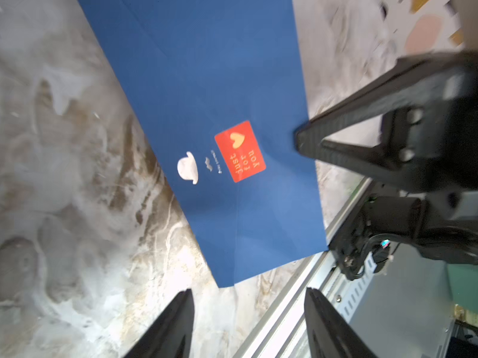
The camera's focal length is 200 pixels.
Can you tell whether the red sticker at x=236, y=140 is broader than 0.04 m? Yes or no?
No.

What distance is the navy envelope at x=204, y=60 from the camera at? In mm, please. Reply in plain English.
Along the camera's viewing axis, the navy envelope at x=204, y=60 is 116 mm out.

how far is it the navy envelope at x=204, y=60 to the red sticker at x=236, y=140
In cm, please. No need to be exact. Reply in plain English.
distance from the navy envelope at x=204, y=60 to the red sticker at x=236, y=140 is roughly 5 cm

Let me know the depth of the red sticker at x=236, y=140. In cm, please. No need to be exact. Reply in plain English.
The red sticker at x=236, y=140 lies at roughly 14 cm from the camera.

